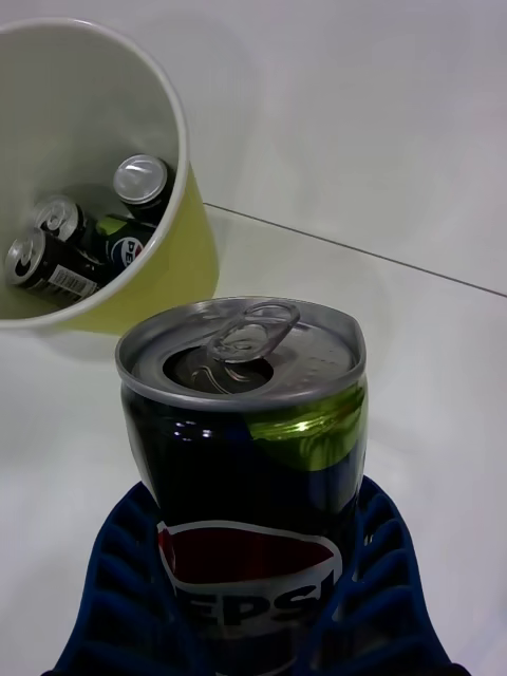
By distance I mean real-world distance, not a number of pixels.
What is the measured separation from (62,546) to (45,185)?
37.2cm

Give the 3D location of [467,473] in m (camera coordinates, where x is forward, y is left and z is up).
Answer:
(0.406, -0.215, -0.131)

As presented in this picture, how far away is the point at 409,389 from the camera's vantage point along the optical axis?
0.427m

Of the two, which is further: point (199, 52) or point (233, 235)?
point (199, 52)

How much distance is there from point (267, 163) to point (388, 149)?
136 mm

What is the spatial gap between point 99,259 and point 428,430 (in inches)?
14.25

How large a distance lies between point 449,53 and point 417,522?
517 mm

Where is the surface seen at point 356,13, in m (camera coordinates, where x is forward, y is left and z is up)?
(0.492, -0.129, 0.394)

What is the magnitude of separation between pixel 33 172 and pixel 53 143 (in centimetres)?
3.2

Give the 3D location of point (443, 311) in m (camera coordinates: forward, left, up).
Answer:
(0.433, -0.203, 0.032)

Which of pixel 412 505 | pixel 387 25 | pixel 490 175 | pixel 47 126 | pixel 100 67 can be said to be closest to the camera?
pixel 100 67

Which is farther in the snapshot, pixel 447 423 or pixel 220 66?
pixel 220 66

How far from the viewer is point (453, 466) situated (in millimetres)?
409

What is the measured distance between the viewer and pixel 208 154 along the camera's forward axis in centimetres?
49.2

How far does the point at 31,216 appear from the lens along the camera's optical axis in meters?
0.376

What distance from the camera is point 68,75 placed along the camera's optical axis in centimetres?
31.0

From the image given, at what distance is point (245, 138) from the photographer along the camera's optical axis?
0.488 m

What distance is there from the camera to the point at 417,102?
0.467 metres

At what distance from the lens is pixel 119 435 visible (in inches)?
18.10

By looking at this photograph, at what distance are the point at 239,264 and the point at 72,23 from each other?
255 millimetres

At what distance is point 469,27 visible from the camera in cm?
47.1

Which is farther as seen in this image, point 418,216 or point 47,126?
point 418,216

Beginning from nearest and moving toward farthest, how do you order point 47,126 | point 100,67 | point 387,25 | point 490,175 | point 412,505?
1. point 100,67
2. point 47,126
3. point 412,505
4. point 490,175
5. point 387,25
